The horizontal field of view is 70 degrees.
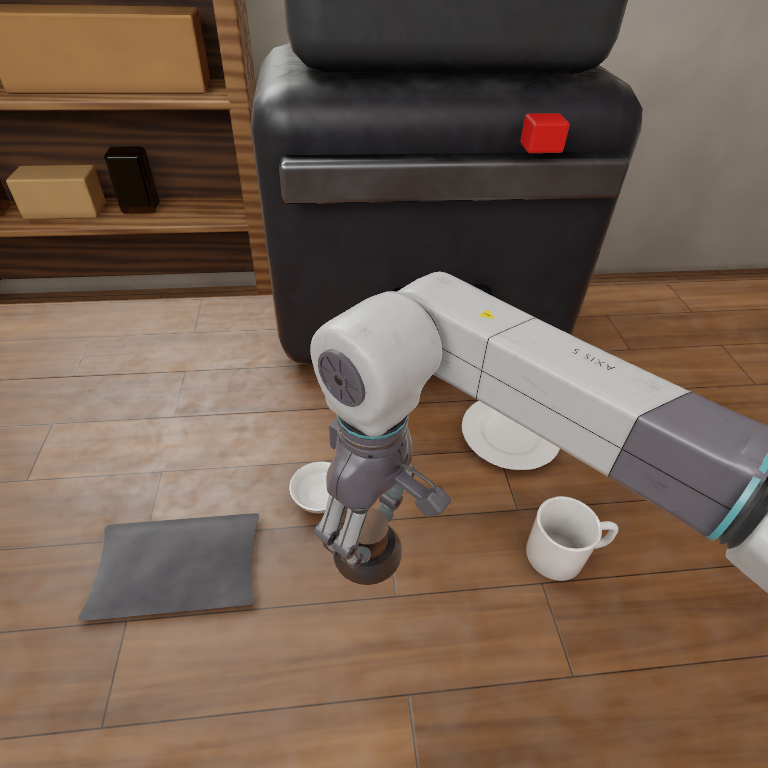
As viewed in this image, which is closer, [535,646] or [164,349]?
[535,646]

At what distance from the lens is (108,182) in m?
2.236

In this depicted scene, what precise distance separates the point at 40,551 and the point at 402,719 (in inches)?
21.36

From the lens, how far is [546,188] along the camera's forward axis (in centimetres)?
79.2

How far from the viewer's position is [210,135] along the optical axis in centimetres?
215.5

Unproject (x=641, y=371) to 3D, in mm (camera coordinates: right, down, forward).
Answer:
(170, -8, 360)

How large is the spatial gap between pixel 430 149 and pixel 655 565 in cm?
67.0

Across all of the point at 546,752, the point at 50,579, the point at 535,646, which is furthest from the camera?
the point at 50,579

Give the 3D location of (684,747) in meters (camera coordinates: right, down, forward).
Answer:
(0.338, 0.409, 0.614)

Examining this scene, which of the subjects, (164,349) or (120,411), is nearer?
(120,411)

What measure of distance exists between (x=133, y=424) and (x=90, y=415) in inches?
3.27

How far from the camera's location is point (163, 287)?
9.257ft

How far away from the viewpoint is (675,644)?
0.696 meters

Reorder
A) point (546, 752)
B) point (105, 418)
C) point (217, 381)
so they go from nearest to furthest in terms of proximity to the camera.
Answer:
point (546, 752), point (105, 418), point (217, 381)

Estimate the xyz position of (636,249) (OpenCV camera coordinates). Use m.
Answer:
(1.377, -0.734, 2.972)

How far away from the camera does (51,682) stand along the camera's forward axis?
2.109 ft

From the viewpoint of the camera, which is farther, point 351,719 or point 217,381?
point 217,381

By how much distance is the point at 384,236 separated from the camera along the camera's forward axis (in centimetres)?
85.0

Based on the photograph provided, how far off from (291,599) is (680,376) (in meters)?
0.845

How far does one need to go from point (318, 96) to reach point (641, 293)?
910mm

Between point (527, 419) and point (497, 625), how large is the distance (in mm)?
427

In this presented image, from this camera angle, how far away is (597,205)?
0.854m

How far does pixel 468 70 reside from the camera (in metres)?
0.757
